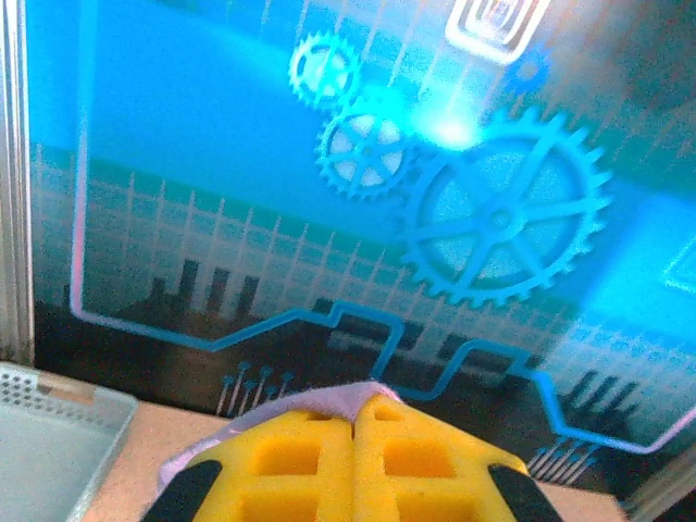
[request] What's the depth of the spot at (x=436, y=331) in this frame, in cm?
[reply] 66.0 centimetres.
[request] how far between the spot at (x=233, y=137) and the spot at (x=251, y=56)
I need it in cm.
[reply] 9.3 centimetres.
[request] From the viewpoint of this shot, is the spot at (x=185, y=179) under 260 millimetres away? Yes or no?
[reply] No.
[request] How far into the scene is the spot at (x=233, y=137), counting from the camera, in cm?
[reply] 50.1 centimetres.
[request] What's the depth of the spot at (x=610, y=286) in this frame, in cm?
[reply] 62.5 centimetres.
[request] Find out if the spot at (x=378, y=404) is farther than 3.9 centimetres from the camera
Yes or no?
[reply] Yes.
